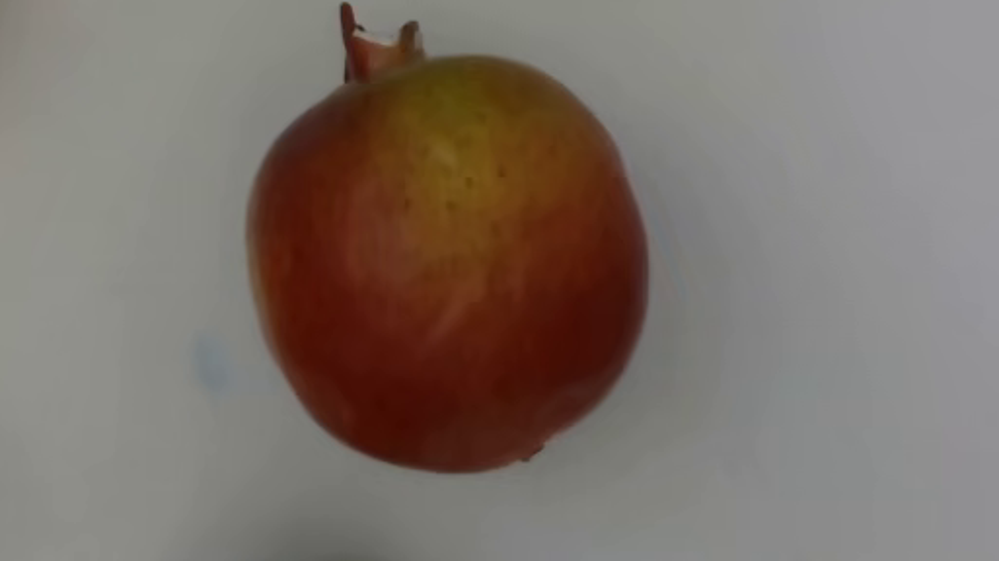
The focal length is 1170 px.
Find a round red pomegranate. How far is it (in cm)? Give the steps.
Position in the image: (450, 248)
Opposite edges: (372, 455), (519, 66)
Apparent span = sqrt((519 - 372)^2 + (455 - 66)^2) = 416 px
Physical span: about 7.7 cm
Distance = focal length * physical span / apparent span = 1170 * 7.7 / 416 = 21.7 cm
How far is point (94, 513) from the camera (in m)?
0.26
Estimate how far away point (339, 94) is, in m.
0.22
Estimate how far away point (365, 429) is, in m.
0.22
